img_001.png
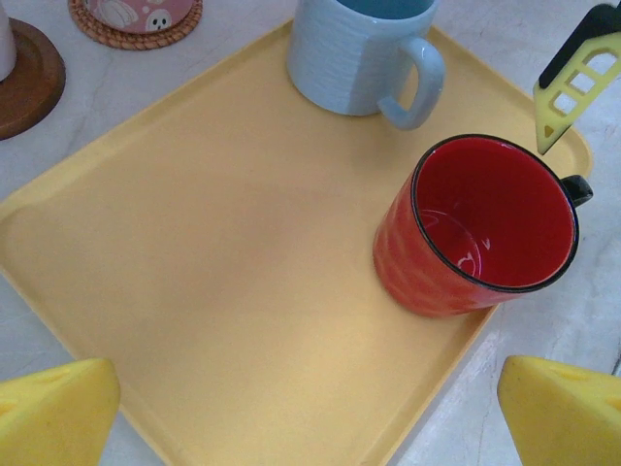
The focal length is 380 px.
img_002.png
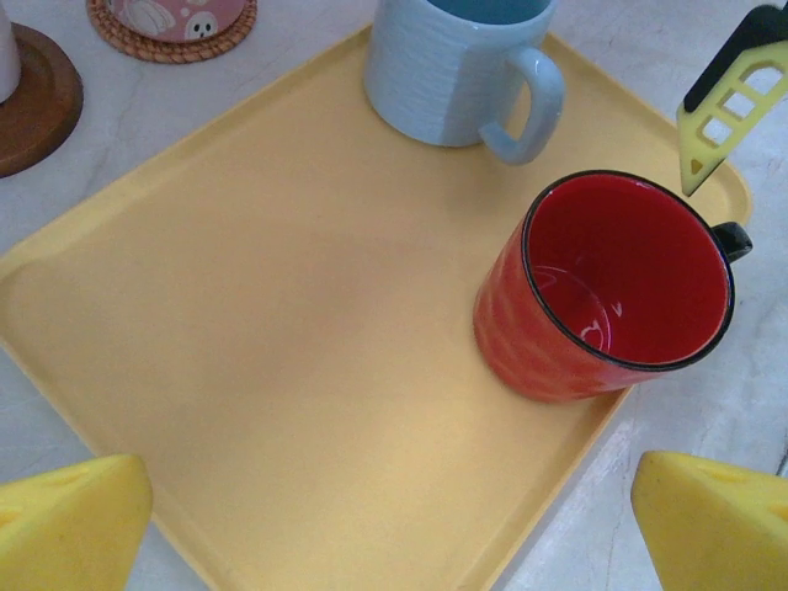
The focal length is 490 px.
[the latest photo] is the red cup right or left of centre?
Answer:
Right.
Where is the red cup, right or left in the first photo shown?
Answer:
Right.
